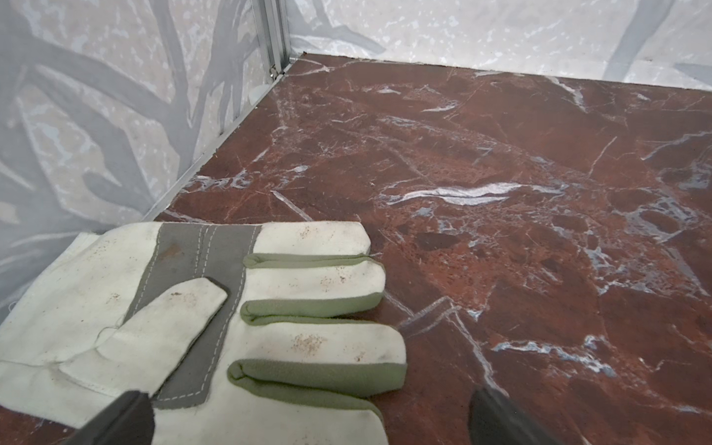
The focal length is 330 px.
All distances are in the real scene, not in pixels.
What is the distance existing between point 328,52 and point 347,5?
0.198 ft

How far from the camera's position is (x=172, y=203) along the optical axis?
0.841 feet

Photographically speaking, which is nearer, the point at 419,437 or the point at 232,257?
the point at 419,437

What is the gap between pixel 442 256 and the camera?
0.23m

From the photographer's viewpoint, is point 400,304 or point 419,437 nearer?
point 419,437

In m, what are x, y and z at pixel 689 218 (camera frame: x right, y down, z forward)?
(0.214, -0.003, 0.249)

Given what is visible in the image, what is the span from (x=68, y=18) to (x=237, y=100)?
8.28 inches

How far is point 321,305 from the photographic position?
18.8cm

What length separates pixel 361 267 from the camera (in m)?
0.20

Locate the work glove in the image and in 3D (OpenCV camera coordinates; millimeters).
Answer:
(197, 334), at (-89, 59, 176)

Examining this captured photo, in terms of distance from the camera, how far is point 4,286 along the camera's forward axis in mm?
207

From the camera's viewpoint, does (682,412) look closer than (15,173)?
Yes

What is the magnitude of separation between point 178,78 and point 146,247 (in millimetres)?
189

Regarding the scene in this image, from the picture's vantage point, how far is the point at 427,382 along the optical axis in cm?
17.8

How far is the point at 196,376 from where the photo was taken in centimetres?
16.1

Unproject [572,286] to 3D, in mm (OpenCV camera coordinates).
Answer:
(125, 35, 216)

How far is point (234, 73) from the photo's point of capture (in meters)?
0.40

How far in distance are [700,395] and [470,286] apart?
0.10 m
